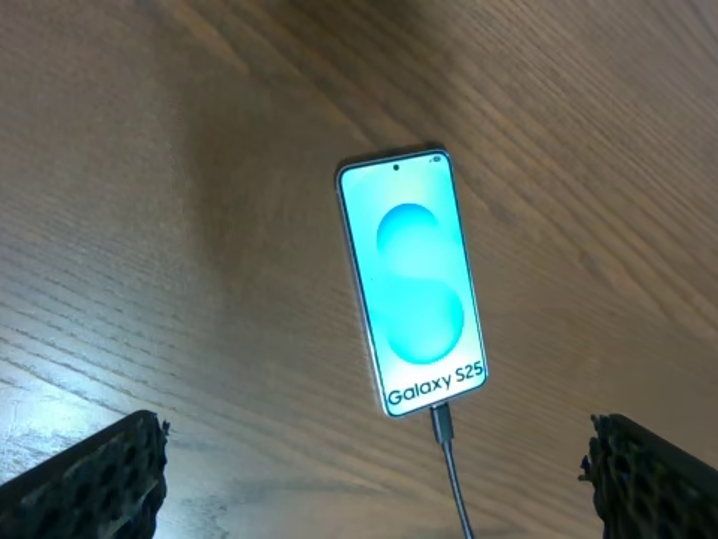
> I need to know which of pixel x=120, y=381 and pixel x=485, y=400 is farther from the camera.
pixel x=485, y=400
> What's the 3D distance pixel x=278, y=470 to pixel x=71, y=147? Report lengths in millimeters. Just the number.
191
> How far into the scene is pixel x=401, y=436, counting from the camera? Report lengths in millimeters. Just the number.
290
> How distant is pixel x=296, y=198 from pixel x=401, y=436? Report lengths in millimeters. Just the number.
153
> Report the depth value at pixel x=278, y=470. Report lengths in millimeters. Just the number.
266
> Tell me the depth offset from pixel x=71, y=147 to pixel x=296, y=198. Report lengths in millimeters. Just the number.
36
> Pixel x=24, y=30 is how far from the camera? Report lengths in millimeters. Just the number.
214
> What distance is there between pixel x=120, y=381 and pixel x=24, y=30? Report lengths in millimeters. Just the number.
162
